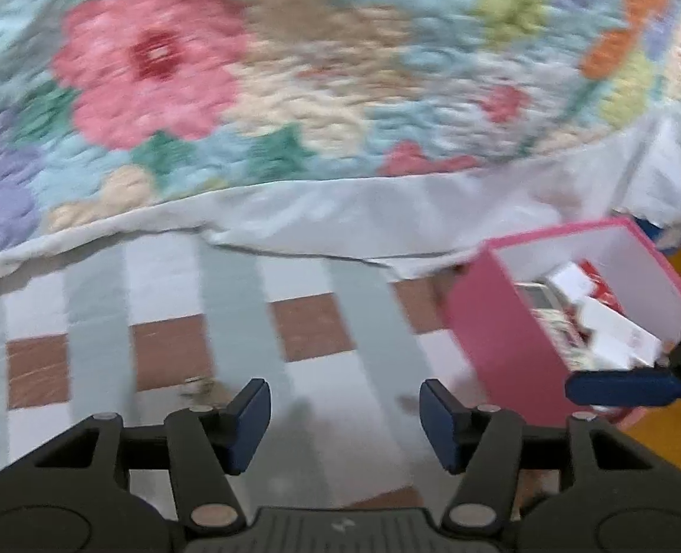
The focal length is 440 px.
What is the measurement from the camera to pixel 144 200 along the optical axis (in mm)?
349

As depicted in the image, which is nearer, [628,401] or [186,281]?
[628,401]

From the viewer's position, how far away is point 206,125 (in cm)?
34.4

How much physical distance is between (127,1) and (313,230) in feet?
0.91

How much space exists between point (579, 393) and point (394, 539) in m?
0.17

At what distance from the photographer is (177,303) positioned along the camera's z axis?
0.40m

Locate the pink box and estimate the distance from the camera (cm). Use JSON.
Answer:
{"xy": [500, 334], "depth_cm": 37.8}

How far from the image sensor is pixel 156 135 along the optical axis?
0.33 meters

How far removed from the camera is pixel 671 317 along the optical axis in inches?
17.58

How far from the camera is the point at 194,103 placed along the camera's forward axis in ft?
1.08

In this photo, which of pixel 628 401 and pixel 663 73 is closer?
pixel 628 401

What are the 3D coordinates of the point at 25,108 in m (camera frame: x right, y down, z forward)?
(-0.236, -0.127, 0.249)

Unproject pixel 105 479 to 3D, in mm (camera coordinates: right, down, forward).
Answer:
(-42, 36, 64)

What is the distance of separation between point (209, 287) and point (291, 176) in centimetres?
13.3

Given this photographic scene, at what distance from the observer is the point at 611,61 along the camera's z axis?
315 mm

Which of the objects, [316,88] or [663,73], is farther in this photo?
[663,73]

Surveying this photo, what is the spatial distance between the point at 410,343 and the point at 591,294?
26.1 cm

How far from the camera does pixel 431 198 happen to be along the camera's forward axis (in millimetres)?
441

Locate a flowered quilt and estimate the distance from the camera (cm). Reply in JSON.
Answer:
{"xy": [275, 69], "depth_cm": 33.4}
